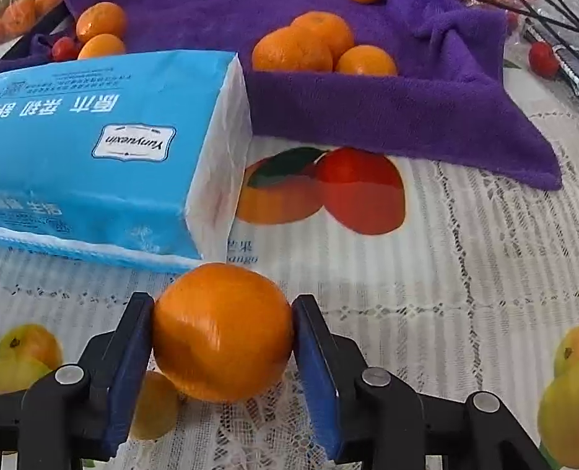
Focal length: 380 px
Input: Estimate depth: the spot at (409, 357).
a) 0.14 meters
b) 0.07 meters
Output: a
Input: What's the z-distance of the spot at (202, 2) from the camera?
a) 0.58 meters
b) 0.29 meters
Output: b
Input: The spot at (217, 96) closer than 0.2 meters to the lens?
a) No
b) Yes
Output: b
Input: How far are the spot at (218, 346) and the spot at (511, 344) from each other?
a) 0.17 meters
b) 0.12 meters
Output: b
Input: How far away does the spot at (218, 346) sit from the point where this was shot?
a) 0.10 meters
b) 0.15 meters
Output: a
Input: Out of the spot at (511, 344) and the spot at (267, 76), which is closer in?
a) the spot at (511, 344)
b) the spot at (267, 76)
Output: a
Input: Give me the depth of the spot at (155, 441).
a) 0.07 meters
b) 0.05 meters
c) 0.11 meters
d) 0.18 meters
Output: c
